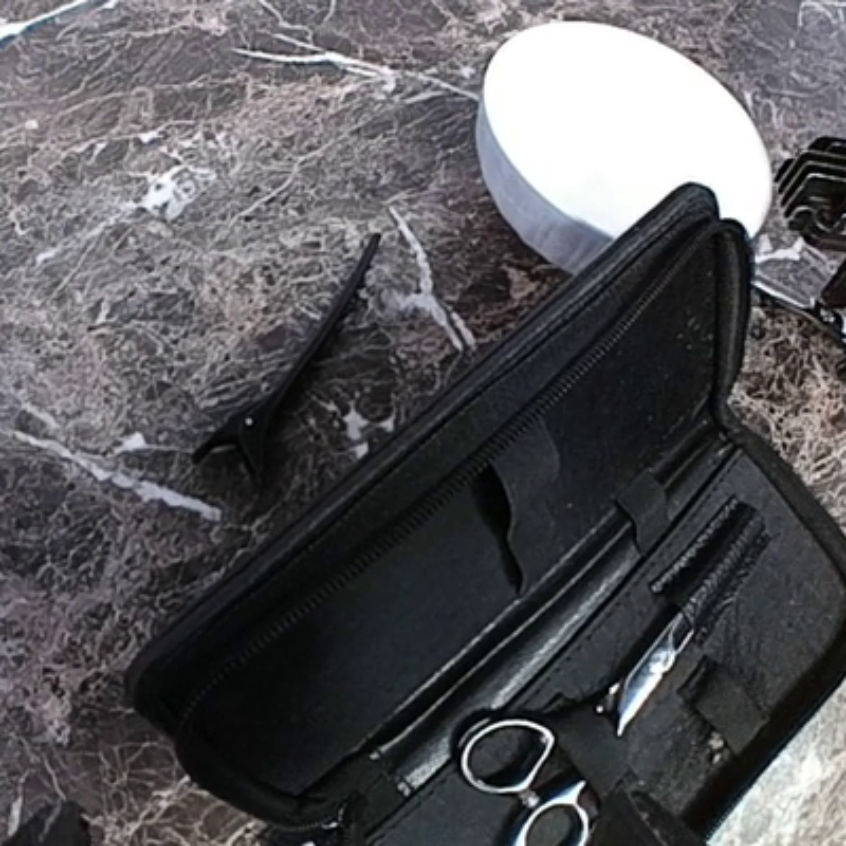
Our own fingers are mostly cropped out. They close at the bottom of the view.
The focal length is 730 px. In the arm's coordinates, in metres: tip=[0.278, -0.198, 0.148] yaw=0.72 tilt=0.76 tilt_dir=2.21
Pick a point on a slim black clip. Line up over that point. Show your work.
Slim black clip: pixel (299, 362)
Where the gripper would land: (317, 770)
Offset right in the image ≈ -0.004 m
Offset up in the image ≈ 0.135 m
Image right, in the arm's axes = (cos(yaw), sin(yaw)) = (cos(0.72), sin(0.72)) = (0.752, 0.659)
Image up, in the arm's axes = (-sin(yaw), cos(yaw)) = (-0.659, 0.752)
Move = offset right · image right + offset up · image up = -0.004 · (0.752, 0.659) + 0.135 · (-0.659, 0.752) = (-0.092, 0.099) m
Target = tip + move = (0.278, -0.198) + (-0.092, 0.099) = (0.186, -0.099) m
Length of the move = √((-0.092)² + 0.099²) = 0.135 m
Lined up to begin with (within 0.02 m)? 0.135 ≥ 0.02, so no
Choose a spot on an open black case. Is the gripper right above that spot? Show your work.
Open black case: pixel (371, 627)
Where the gripper would land: (317, 770)
Offset right in the image ≈ 0.014 m
Offset up in the image ≈ 0.040 m
Image right, in the arm's axes = (cos(yaw), sin(yaw)) = (cos(0.72), sin(0.72)) = (0.752, 0.659)
Image up, in the arm's axes = (-sin(yaw), cos(yaw)) = (-0.659, 0.752)
Move = offset right · image right + offset up · image up = 0.014 · (0.752, 0.659) + 0.040 · (-0.659, 0.752) = (-0.016, 0.039) m
Target = tip + move = (0.278, -0.198) + (-0.016, 0.039) = (0.262, -0.159) m
Length of the move = √((-0.016)² + 0.039²) = 0.042 m
Lined up (within 0.02 m)? 0.042 ≥ 0.02, so no
